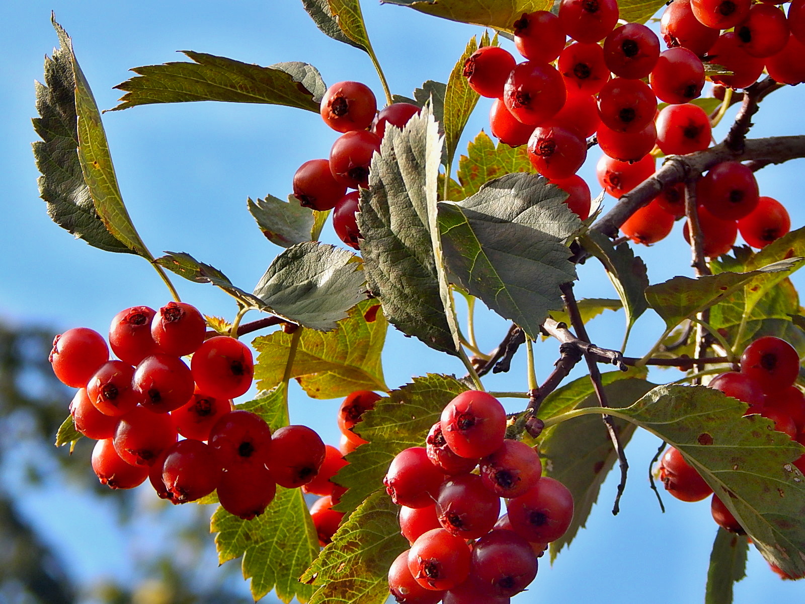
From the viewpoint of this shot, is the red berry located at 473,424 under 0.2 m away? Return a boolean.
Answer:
true
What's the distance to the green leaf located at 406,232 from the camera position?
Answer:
approximately 0.171 m
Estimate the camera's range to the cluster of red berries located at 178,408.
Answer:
approximately 0.189 m
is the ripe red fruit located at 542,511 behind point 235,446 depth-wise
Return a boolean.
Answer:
false
